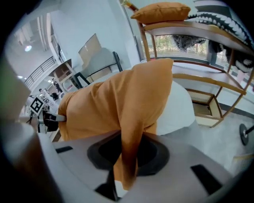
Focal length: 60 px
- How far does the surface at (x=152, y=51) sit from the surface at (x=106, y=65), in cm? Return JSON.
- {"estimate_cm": 64.3}
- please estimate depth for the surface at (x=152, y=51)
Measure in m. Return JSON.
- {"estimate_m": 0.641}
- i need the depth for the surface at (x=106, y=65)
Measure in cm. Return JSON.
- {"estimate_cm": 70.3}
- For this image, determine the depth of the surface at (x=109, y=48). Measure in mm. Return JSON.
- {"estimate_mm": 547}
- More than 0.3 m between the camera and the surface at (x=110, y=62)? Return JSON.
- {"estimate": true}
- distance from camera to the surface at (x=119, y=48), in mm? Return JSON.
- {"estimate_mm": 501}
